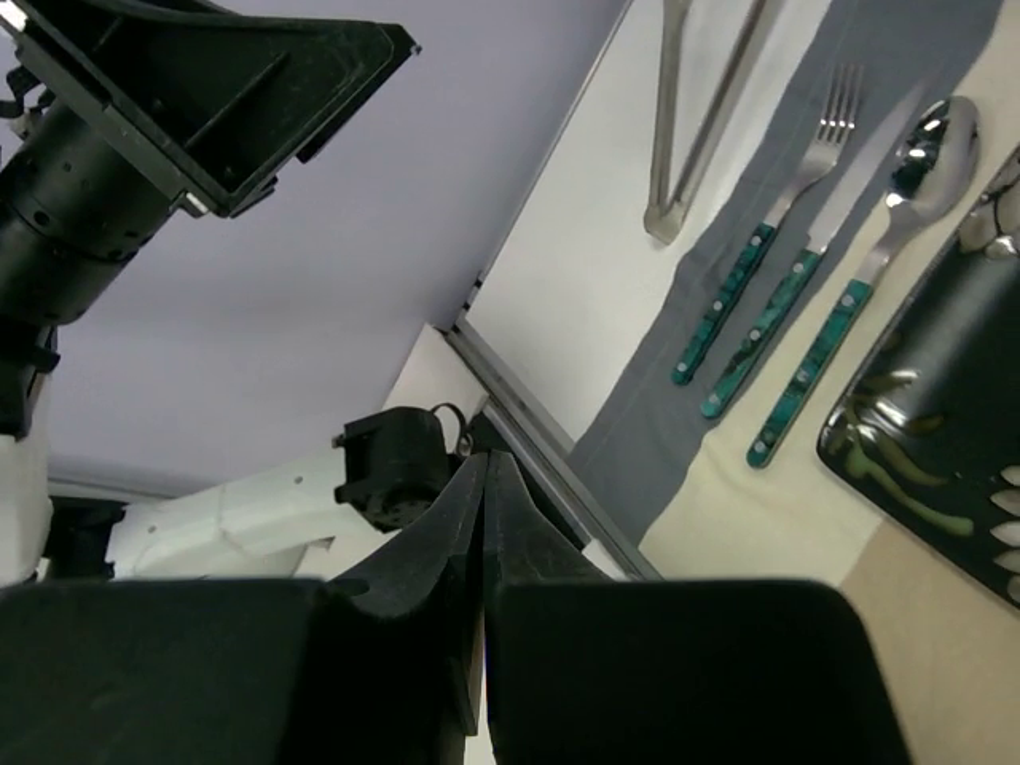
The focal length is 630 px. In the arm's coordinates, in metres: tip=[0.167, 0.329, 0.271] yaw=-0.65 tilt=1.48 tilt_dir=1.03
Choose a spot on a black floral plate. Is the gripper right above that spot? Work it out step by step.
Black floral plate: pixel (921, 431)
Going straight down, the gripper lands at: (919, 601)
Error right in the picture ≈ 0.027 m
Error up in the picture ≈ 0.070 m
Picture right, in the arm's axes = (cos(yaw), sin(yaw)) = (cos(-0.65), sin(-0.65)) = (0.796, -0.605)
Picture up, in the arm's axes = (-sin(yaw), cos(yaw)) = (0.605, 0.796)
Move = error right × picture right + error up × picture up = 0.027 × (0.796, -0.605) + 0.070 × (0.605, 0.796) = (0.064, 0.039) m
New position = tip + move = (0.167, 0.329) + (0.064, 0.039) = (0.231, 0.368) m
Distance to move = √(0.064² + 0.039²) = 0.075 m
Lined up (within 0.02 m)? 0.075 ≥ 0.02, so no
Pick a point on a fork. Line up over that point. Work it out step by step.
Fork: pixel (837, 120)
Going straight down, the gripper lands at: (919, 601)
Error right in the picture ≈ 0.048 m (measured parallel to the ground, though from here the point appears left of the landing spot)
Error up in the picture ≈ 0.270 m
Picture right, in the arm's axes = (cos(yaw), sin(yaw)) = (cos(-0.65), sin(-0.65)) = (0.796, -0.605)
Picture up, in the arm's axes = (-sin(yaw), cos(yaw)) = (0.605, 0.796)
Move = error right × picture right + error up × picture up = 0.048 × (0.796, -0.605) + 0.270 × (0.605, 0.796) = (0.202, 0.186) m
New position = tip + move = (0.167, 0.329) + (0.202, 0.186) = (0.369, 0.515) m
Distance to move = √(0.202² + 0.186²) = 0.275 m
Lined up already (within 0.02 m)? 0.275 ≥ 0.02, so no
